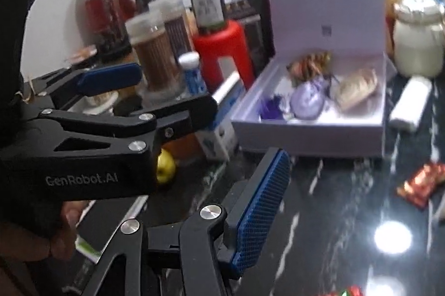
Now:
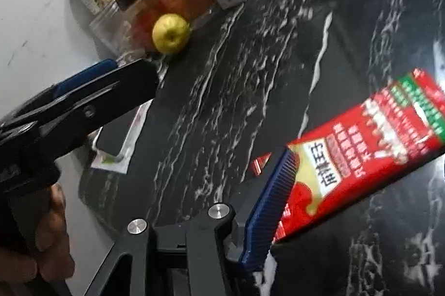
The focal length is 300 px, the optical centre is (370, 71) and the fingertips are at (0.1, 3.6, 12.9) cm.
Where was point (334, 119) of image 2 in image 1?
out of view
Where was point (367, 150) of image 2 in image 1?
out of view
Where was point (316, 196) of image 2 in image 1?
out of view
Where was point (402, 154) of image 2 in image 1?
out of view
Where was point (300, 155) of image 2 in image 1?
out of view
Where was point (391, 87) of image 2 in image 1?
[334, 295]
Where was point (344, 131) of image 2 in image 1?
out of view
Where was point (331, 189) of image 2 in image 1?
out of view
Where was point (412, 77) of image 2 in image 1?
[349, 292]
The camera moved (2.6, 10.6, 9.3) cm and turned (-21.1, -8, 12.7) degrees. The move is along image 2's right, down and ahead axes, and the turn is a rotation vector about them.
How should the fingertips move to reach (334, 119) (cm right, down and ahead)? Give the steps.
Same point in image 1: out of view, so can't triangulate
Depth by eye ≈ 18.7 cm
Right of the camera = (x − centre x) × depth / focal length = (334 − 370) × 18.7 / 300 = -2.2 cm
Down from the camera = (y − centre y) × depth / focal length = (119 − 71) × 18.7 / 300 = 3.0 cm
Offset = (right, down, depth) − fingertips = (-2.2, 3.0, 18.7) − (0.1, 3.6, 12.9) = (-2.3, -0.6, 5.8) cm
If I closed now, would that point be between the fingertips? no
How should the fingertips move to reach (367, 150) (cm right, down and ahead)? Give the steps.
Same point in image 1: out of view, so can't triangulate
Depth by eye ≈ 16.6 cm
Right of the camera = (x − centre x) × depth / focal length = (367 − 370) × 16.6 / 300 = -0.2 cm
Down from the camera = (y − centre y) × depth / focal length = (150 − 71) × 16.6 / 300 = 4.4 cm
Offset = (right, down, depth) − fingertips = (-0.2, 4.4, 16.6) − (0.1, 3.6, 12.9) = (-0.3, 0.8, 3.7) cm
If I closed now, would that point be between the fingertips? no
